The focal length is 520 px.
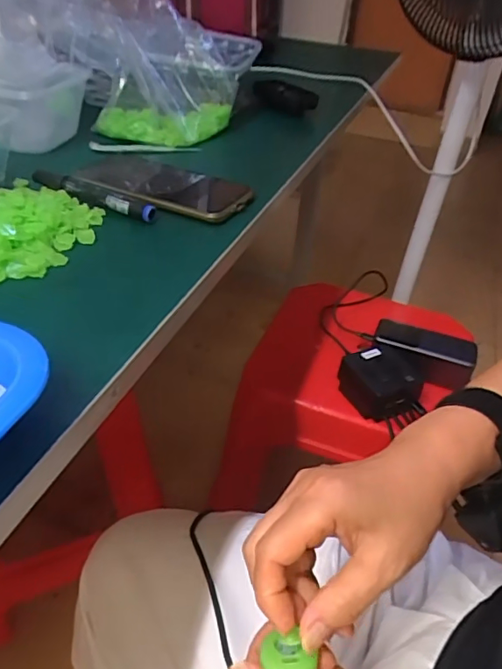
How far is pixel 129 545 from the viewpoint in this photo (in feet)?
1.66

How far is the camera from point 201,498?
46.68 inches

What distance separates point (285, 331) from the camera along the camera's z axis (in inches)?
29.50

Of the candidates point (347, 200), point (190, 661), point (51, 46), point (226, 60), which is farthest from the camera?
point (347, 200)

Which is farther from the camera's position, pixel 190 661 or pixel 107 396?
pixel 190 661

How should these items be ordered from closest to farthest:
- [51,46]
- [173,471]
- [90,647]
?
[90,647] < [51,46] < [173,471]

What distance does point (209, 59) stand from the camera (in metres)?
0.59

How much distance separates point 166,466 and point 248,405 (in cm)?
56.9

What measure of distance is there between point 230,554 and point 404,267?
875 millimetres

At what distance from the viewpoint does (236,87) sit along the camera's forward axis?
2.088ft

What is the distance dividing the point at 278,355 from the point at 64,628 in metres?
0.58

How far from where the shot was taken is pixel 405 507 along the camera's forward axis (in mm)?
280

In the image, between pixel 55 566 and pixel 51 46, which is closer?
pixel 51 46

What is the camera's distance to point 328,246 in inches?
74.15

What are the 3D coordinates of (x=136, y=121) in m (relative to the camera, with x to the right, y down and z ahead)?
(-0.128, -0.238, 0.573)

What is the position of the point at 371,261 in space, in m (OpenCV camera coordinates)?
(0.476, -0.290, 2.046)

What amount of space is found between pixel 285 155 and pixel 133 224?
382 millimetres

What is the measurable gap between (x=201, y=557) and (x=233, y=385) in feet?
3.02

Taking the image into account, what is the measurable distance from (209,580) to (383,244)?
70.99 inches

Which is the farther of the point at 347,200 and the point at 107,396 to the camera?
the point at 347,200

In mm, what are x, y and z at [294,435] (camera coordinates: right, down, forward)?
(57, 131, 674)

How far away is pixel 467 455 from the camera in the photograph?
30.7 centimetres

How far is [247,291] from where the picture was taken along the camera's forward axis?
145.1 centimetres
